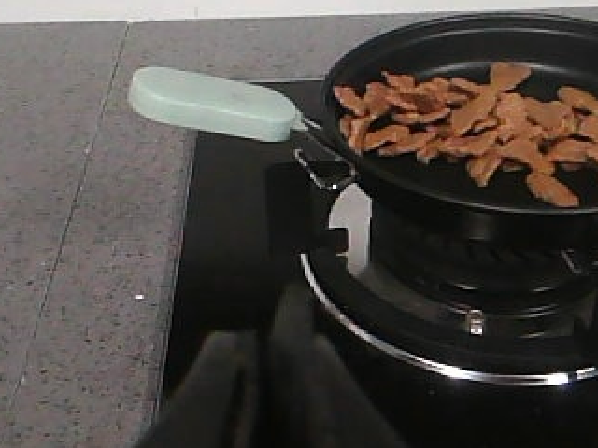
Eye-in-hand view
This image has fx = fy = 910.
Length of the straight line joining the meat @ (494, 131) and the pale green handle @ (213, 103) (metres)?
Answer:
About 0.122m.
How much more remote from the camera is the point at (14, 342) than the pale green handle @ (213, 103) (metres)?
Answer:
About 0.064m.
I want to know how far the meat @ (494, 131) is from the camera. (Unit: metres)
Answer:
About 0.384m.
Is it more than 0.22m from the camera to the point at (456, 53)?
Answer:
Yes.
